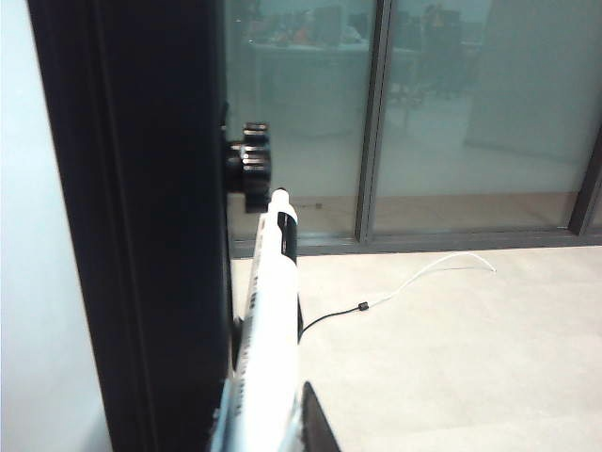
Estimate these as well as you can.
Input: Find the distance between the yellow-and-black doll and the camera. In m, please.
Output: not visible
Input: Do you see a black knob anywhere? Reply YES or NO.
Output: YES
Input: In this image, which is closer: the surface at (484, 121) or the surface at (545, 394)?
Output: surface at (545, 394)
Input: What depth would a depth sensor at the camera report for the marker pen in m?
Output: 0.12
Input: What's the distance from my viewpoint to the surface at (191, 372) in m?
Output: 0.11
